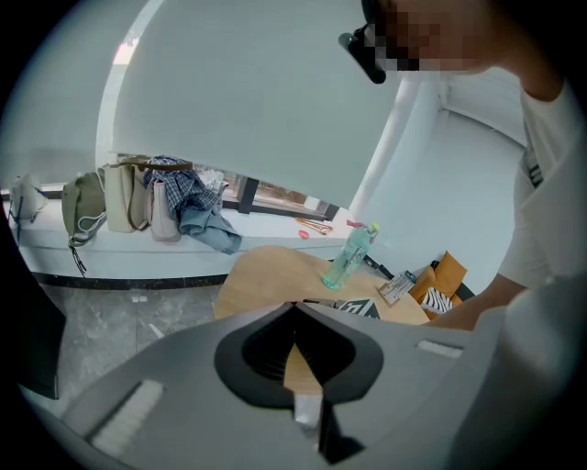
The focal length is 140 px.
How far off is point <349, 110> from whoever took this picture in mm? Answer: The distance between the camera and point <349, 110> comes out to 726mm.
what depth is point <331, 277> at
Use mm. Answer: Along the camera's viewing axis, point <331, 277> is 465mm out.
I want to know how far point <352, 125> is from the camera. Use mm. Answer: Looking through the camera, point <352, 125> is about 801mm away.
